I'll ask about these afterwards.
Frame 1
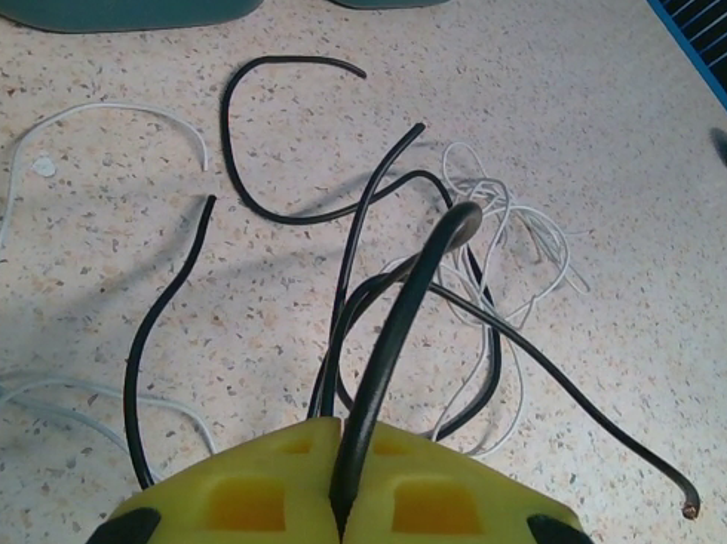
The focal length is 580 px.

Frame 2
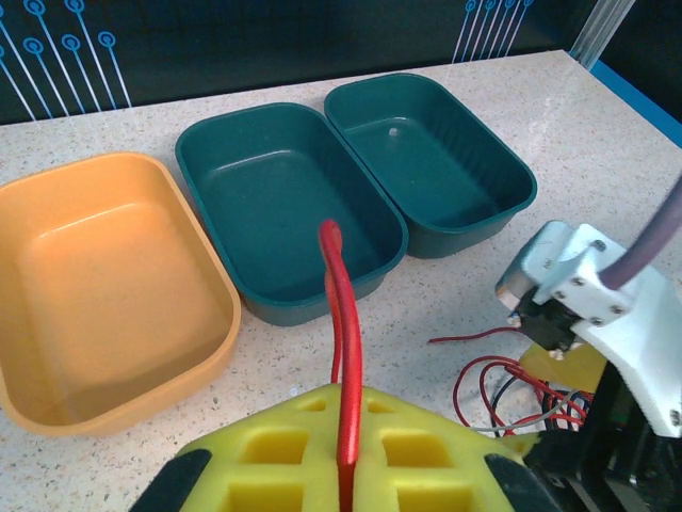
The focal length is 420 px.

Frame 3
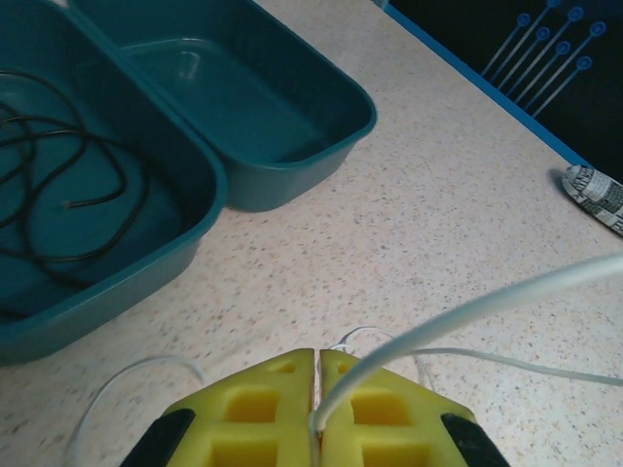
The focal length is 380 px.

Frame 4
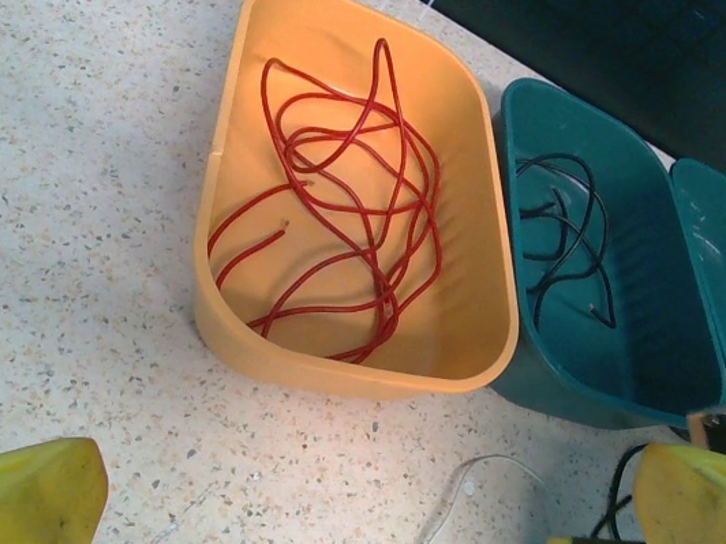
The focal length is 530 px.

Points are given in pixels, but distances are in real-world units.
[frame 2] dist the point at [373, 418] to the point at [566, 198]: 0.534 m
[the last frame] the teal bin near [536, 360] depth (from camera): 0.271 m
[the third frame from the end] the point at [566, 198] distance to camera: 0.519 m
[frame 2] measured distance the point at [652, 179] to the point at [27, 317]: 0.736 m
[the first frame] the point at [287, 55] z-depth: 0.278 m
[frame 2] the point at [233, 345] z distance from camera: 0.310 m
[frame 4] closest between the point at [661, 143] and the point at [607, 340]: The point at [607, 340]
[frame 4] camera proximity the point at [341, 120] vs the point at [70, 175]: The point at [70, 175]
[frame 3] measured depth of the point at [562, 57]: 0.551 m
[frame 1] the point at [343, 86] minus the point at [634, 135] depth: -0.160 m
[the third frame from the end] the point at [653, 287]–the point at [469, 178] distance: 0.369 m
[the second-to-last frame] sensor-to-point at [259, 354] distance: 0.232 m
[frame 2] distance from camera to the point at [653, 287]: 0.159 m
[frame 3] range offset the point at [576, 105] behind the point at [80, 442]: 0.380 m
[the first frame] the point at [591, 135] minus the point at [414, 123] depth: 0.103 m
